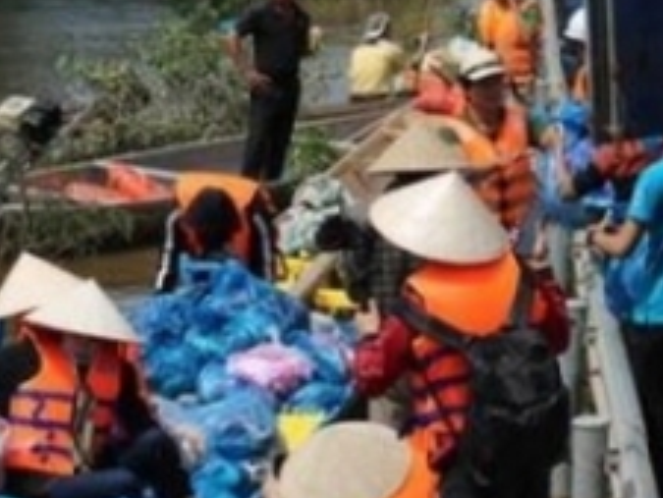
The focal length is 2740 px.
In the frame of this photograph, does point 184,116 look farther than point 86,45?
No

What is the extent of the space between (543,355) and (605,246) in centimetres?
209

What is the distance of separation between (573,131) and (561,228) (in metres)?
1.01

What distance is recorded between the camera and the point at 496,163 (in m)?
11.1

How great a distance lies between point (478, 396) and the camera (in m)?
7.42

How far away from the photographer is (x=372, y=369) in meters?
7.79

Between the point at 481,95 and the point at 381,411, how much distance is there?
6.18ft

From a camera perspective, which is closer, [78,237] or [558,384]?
[558,384]

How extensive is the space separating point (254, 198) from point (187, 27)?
9.80 m

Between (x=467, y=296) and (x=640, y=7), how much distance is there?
279cm

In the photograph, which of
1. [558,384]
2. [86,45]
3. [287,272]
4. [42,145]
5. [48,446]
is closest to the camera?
[558,384]

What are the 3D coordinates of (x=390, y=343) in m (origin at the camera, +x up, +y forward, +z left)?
(-0.27, 7.77, -0.17)

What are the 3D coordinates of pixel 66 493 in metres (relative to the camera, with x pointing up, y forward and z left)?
(-0.86, 9.62, 0.93)

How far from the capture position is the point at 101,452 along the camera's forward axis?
32.6 ft

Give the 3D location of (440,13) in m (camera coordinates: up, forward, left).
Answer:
(2.70, 31.42, -1.25)

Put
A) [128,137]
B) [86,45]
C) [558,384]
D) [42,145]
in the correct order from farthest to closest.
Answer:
[86,45]
[128,137]
[42,145]
[558,384]

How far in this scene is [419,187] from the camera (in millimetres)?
8151

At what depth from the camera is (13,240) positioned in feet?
57.0

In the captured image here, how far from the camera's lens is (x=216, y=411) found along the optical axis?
11293mm

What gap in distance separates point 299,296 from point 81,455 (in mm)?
3912

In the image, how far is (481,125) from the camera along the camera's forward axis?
12.2m

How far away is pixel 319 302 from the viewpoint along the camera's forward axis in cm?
1414

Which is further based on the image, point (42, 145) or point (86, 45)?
point (86, 45)
